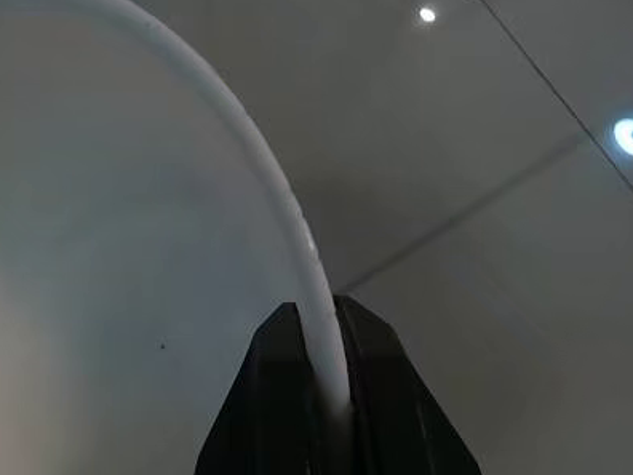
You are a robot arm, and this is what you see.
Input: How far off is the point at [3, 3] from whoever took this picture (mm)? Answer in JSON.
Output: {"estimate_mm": 103}
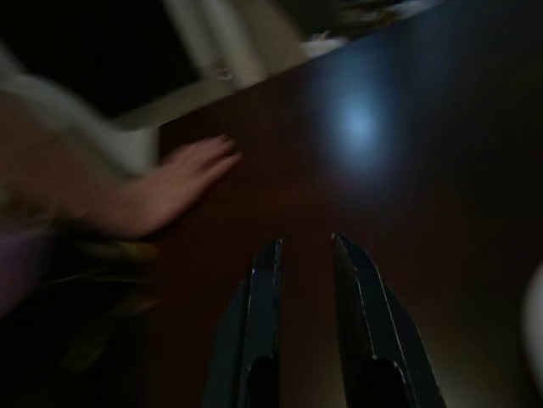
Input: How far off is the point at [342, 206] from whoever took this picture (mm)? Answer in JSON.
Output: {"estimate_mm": 299}
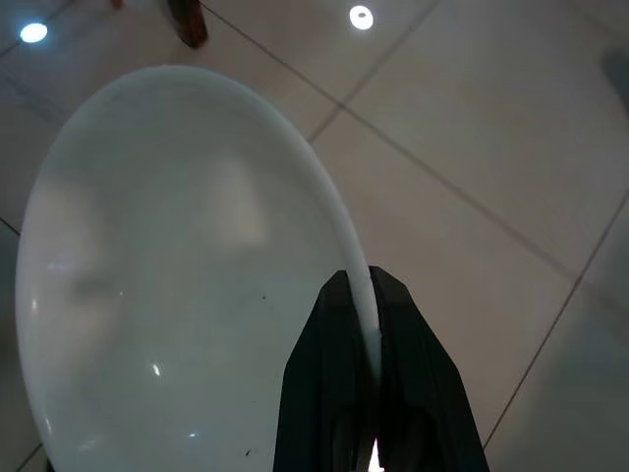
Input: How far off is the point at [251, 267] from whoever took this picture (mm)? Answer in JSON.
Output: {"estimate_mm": 133}
